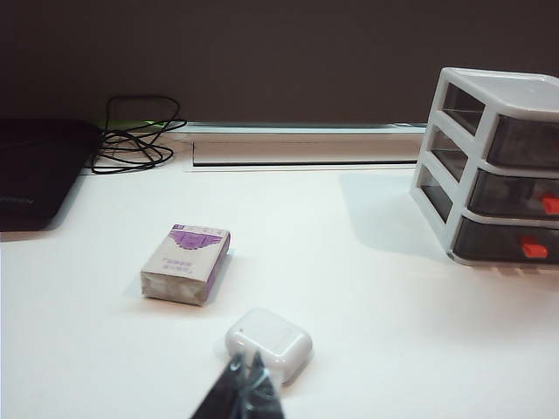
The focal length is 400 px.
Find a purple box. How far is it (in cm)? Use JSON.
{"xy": [187, 261], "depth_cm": 33.0}
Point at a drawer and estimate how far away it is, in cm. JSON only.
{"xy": [515, 193], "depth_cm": 36.4}
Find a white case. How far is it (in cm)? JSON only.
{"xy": [269, 341], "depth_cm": 27.1}
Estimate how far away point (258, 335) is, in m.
0.28
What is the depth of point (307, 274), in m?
0.37
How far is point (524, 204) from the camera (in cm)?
36.8
